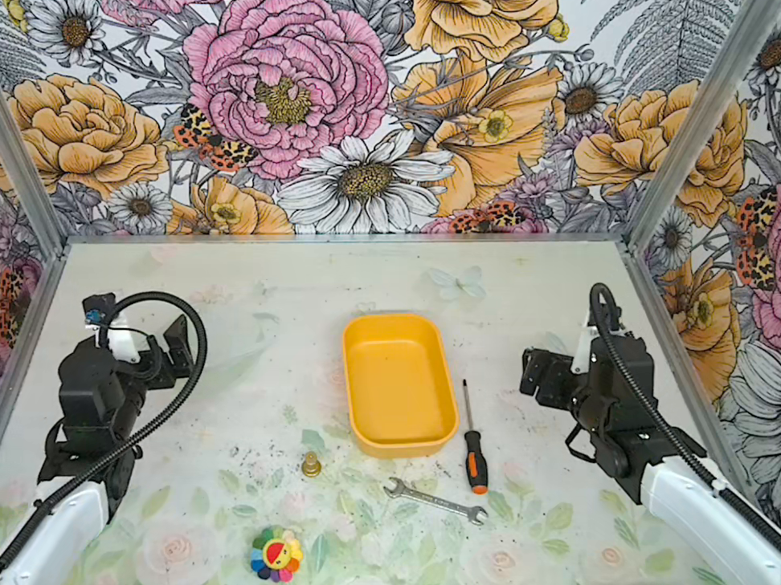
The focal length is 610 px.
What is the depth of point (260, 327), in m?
1.103
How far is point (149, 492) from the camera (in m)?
0.910
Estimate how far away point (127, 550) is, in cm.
85.3
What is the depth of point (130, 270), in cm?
118.0
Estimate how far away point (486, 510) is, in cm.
88.2
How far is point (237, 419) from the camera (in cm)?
98.7
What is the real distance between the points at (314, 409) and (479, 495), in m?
0.284
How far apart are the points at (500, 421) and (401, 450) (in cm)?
17.6
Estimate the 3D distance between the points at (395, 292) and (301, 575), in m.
0.534
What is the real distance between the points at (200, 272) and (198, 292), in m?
0.060
